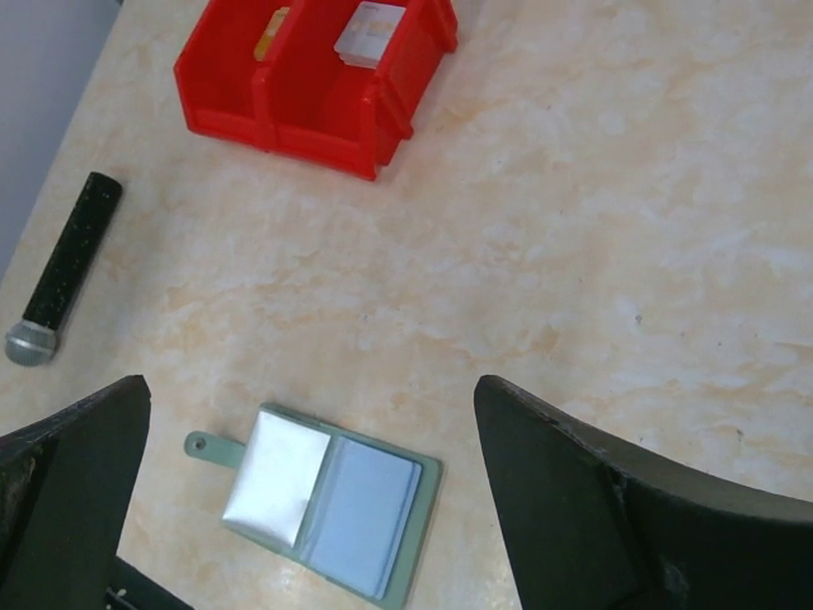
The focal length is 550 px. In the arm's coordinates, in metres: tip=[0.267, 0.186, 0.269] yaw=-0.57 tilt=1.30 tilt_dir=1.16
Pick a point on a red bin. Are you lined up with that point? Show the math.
Red bin: at (315, 108)
Spot straight below the gripper: (501, 472)
Error right in the picture ≈ -0.130 m
Error up in the picture ≈ 0.338 m
Picture right, in the arm's axes = (cos(yaw), sin(yaw)) = (cos(-0.57), sin(-0.57)) = (0.842, -0.540)
Picture up, in the arm's axes = (-sin(yaw), cos(yaw)) = (0.540, 0.842)
Move = error right × picture right + error up × picture up = -0.130 × (0.842, -0.540) + 0.338 × (0.540, 0.842) = (0.073, 0.355) m
New position = tip + move = (0.267, 0.186) + (0.073, 0.355) = (0.340, 0.541) m
Length of the move = √(0.073² + 0.355²) = 0.362 m
Lined up (within 0.02 m)? 0.362 ≥ 0.02, so no
